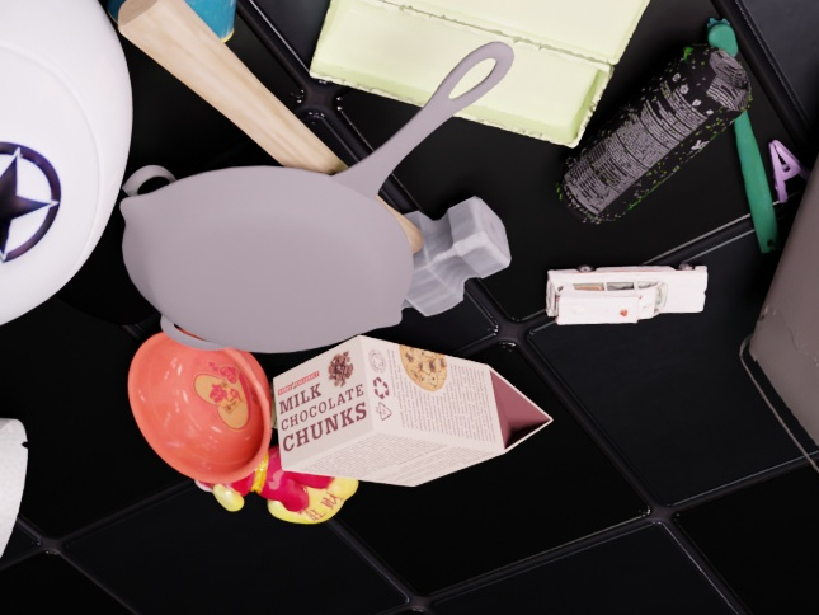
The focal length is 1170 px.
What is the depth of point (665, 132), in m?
0.717
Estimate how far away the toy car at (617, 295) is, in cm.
84.1
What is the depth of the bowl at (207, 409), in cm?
91.1
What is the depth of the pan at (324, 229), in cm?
73.3
